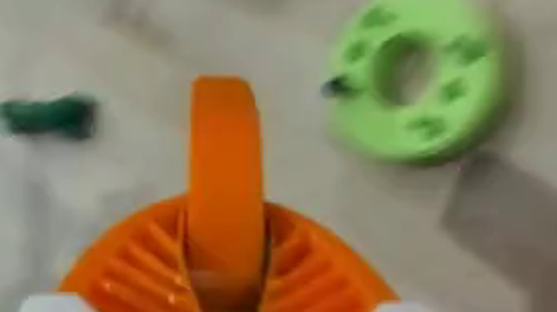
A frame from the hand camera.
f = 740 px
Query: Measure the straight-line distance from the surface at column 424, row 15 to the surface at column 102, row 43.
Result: About 26.5 cm
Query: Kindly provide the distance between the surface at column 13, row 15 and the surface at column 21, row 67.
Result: About 5.4 cm
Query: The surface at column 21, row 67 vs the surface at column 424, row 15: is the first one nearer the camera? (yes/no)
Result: No
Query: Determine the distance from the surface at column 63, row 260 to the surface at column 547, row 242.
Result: About 33.6 cm
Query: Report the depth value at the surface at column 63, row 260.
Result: About 52.5 cm
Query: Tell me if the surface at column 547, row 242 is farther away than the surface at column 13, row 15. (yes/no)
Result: No
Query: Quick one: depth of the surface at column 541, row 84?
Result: About 35.1 cm
